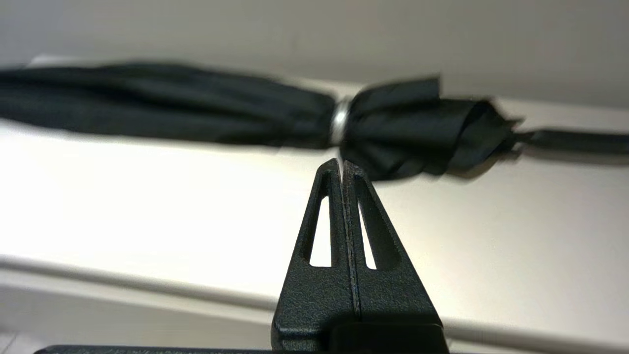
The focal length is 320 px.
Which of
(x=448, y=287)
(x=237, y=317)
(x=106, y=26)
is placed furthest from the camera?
(x=106, y=26)

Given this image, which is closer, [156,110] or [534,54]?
[156,110]

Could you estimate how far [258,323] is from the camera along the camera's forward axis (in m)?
0.26

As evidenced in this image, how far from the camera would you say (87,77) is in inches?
11.76

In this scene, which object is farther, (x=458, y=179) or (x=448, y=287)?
(x=458, y=179)

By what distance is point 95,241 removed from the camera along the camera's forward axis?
24.4 centimetres

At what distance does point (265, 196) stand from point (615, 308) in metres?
0.27

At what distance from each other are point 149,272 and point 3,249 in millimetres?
114

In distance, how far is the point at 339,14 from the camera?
375 mm

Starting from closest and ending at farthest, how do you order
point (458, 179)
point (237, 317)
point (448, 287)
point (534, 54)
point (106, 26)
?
point (448, 287) < point (237, 317) < point (458, 179) < point (534, 54) < point (106, 26)

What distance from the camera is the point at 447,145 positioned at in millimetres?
260

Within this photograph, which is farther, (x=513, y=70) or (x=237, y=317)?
(x=513, y=70)

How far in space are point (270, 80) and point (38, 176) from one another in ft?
0.76

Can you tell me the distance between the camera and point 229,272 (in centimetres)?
22.9

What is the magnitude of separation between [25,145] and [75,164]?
0.228ft

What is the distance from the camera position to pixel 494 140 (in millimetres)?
272

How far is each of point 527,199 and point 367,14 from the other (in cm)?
26.2

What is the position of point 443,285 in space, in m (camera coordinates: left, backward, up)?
(-0.090, -0.225, -0.074)

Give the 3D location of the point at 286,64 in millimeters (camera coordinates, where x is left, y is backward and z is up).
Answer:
(38, -430, 159)

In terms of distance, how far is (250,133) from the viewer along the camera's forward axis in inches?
11.90

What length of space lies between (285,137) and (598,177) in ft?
0.98

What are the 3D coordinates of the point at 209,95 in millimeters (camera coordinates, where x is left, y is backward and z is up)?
(96, -289, 79)

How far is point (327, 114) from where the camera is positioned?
29.7cm
